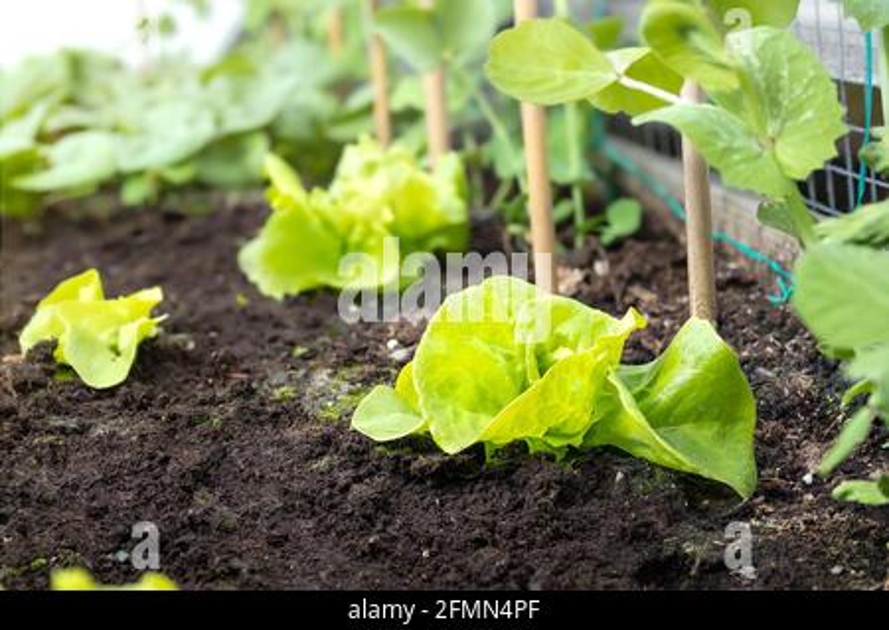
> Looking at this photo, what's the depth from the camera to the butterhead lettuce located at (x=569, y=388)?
Approx. 42.2 in.
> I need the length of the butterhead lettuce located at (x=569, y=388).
Approx. 8.0 in.
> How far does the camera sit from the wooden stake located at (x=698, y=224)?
Approx. 46.5 in.
